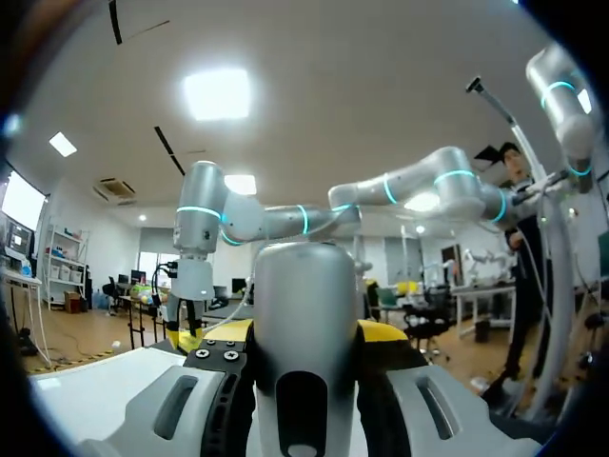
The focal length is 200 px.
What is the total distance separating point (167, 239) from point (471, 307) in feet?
24.564

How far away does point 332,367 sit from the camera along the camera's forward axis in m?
0.069

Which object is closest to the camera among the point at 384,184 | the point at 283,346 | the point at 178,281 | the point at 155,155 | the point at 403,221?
the point at 283,346

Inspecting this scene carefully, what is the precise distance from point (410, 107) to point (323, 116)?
959 mm

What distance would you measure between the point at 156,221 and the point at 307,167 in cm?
417.4

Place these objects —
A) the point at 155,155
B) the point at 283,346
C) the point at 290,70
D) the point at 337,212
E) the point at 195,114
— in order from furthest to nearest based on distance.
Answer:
the point at 155,155
the point at 195,114
the point at 290,70
the point at 337,212
the point at 283,346

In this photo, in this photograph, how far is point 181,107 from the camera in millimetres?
1461

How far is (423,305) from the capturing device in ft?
5.756

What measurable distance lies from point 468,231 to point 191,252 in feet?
19.442

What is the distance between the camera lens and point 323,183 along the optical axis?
127.60 inches

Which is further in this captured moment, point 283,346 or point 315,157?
point 315,157

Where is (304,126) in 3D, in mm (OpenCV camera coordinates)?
(-58, -1218, 2013)

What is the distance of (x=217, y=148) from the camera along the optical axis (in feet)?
7.309

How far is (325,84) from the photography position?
145.9cm

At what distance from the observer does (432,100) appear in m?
1.441

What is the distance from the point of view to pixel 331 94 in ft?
5.184

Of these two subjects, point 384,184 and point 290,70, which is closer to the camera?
point 384,184

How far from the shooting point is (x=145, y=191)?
2.908 metres

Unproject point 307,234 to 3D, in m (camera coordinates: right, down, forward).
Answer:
(-0.004, -0.002, 0.598)

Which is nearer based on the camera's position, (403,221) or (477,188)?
(477,188)

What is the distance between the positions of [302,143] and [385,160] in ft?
3.954

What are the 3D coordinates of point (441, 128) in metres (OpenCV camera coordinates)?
(1.591, -1.298, 1.794)

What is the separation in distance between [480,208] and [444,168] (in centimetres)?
14.3
